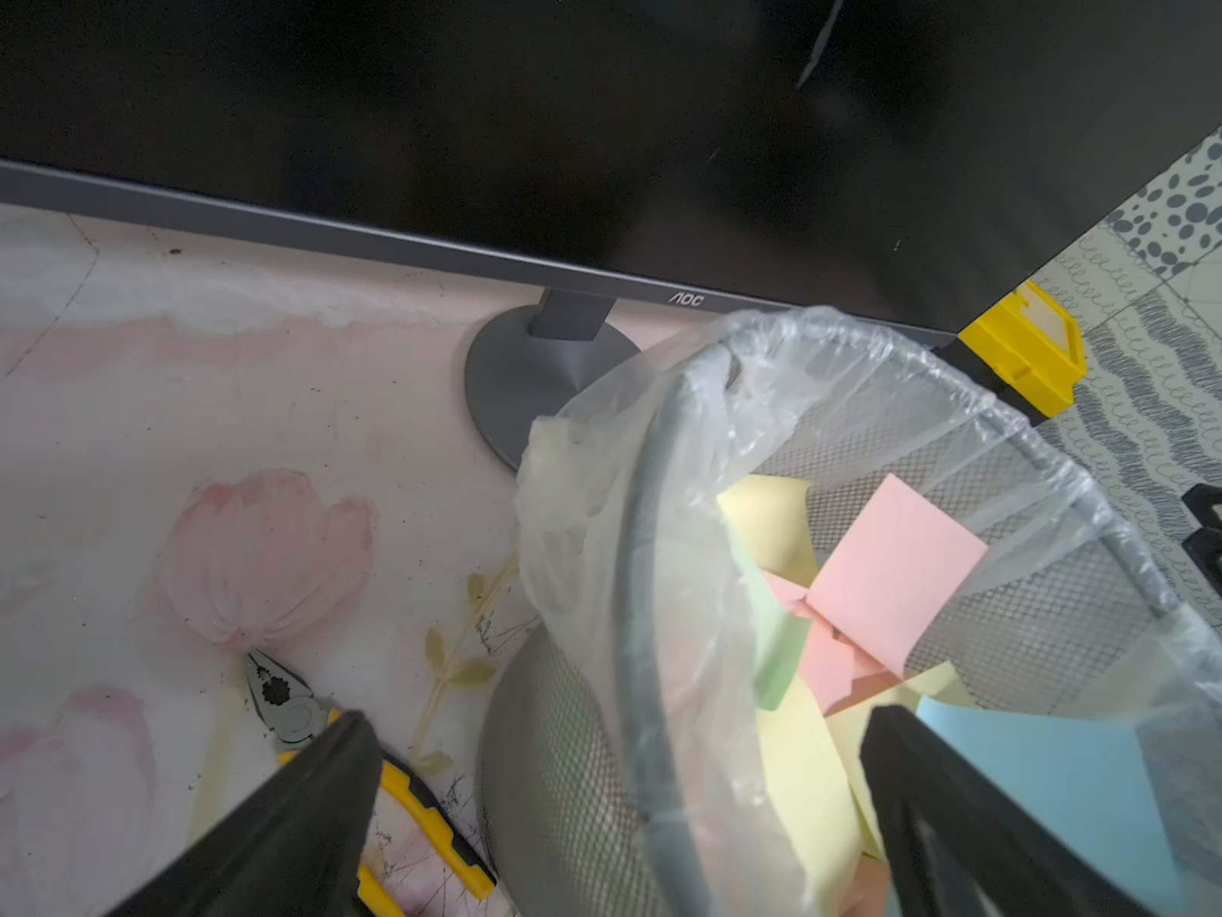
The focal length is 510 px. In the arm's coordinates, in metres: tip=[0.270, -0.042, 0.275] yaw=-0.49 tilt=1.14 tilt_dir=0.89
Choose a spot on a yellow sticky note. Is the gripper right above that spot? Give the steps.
Yellow sticky note: at (803, 772)
Where the gripper would land: (454, 817)
Offset right in the image ≈ 0.109 m
Offset up in the image ≈ 0.007 m
Image right, in the arm's axes = (cos(yaw), sin(yaw)) = (cos(-0.49), sin(-0.49)) = (0.882, -0.471)
Image up, in the arm's axes = (-sin(yaw), cos(yaw)) = (0.471, 0.882)
Move = offset right × image right + offset up × image up = 0.109 × (0.882, -0.471) + 0.007 × (0.471, 0.882) = (0.099, -0.045) m
Goal = tip + move = (0.270, -0.042) + (0.099, -0.045) = (0.369, -0.087) m
Distance to move = √(0.099² + (-0.045)²) = 0.109 m
Lined up (within 0.02 m)? 0.109 ≥ 0.02, so no
